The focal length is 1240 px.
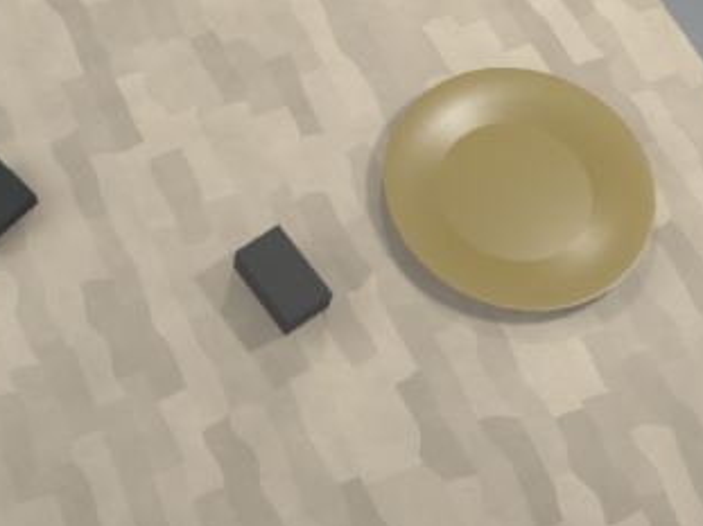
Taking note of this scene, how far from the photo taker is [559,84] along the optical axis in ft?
3.94

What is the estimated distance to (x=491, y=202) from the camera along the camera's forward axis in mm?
1163

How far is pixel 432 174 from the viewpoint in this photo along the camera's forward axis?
1164 mm

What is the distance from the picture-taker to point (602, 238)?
115.7 cm

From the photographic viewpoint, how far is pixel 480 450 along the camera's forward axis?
1.08 m

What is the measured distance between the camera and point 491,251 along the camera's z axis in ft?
3.76

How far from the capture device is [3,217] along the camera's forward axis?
107.8 centimetres

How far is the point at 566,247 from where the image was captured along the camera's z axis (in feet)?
3.79

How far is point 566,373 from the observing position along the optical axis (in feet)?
3.67
